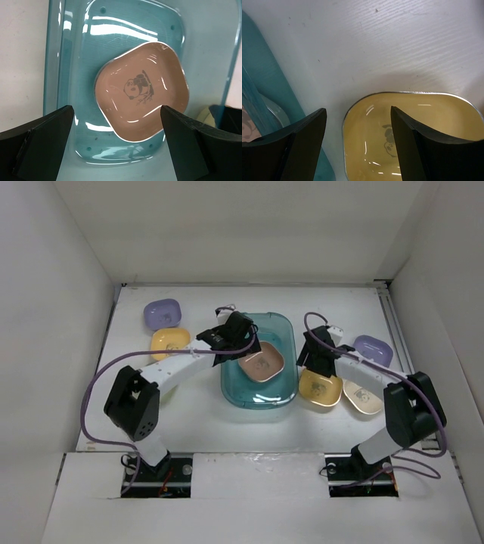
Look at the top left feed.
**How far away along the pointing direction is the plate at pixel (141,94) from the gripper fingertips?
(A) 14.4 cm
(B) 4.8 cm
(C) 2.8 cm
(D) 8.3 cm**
(D)

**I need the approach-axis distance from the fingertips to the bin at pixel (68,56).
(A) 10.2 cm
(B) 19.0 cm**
(A)

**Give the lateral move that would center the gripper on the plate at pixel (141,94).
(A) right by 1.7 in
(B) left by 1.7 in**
(A)

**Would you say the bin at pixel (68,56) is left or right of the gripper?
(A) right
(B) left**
(B)

